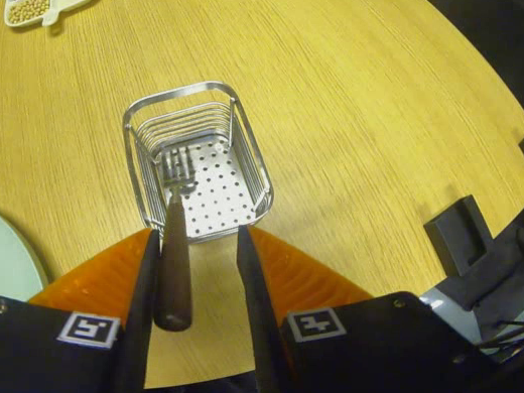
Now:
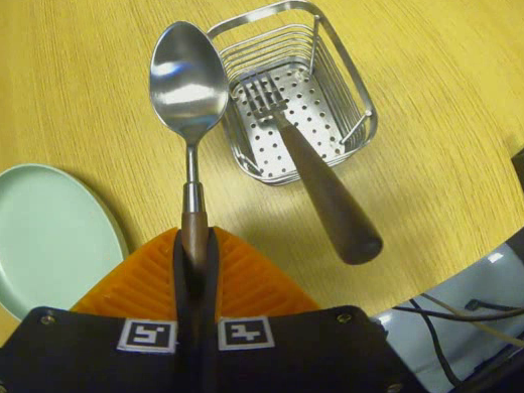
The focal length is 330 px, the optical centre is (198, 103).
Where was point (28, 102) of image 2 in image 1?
out of view
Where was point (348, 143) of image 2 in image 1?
[257, 211]
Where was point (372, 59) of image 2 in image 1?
[290, 132]
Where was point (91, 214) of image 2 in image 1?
[16, 252]
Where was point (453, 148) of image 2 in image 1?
[362, 216]
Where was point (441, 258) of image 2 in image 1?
hidden
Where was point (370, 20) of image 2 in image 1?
[293, 95]
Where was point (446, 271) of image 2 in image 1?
hidden
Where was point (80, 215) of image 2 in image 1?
[6, 254]
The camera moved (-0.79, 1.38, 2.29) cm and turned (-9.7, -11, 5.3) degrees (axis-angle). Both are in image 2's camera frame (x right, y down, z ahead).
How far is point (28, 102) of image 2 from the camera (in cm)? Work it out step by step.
In image 1: out of view, so can't triangulate
Estimated depth ≈ 35.7 cm
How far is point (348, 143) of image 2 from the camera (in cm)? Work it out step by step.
In image 1: (257, 211)
Lens distortion: too large to triangulate
Estimated depth ≈ 22.9 cm
